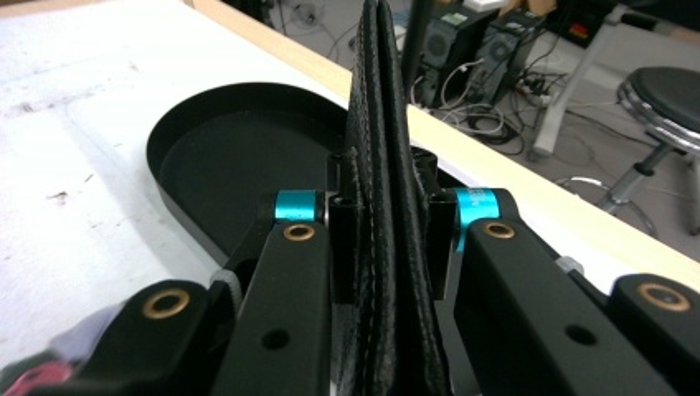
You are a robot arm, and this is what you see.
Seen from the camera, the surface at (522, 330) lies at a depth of 53 mm.
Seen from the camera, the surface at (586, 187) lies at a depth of 1307 mm.
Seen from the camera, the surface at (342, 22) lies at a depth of 2013 mm.
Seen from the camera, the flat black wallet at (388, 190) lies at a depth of 88 mm.
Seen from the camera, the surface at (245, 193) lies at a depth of 264 mm.
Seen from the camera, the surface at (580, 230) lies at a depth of 289 mm.
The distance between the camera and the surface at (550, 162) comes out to 1406 mm.
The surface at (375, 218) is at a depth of 83 mm.
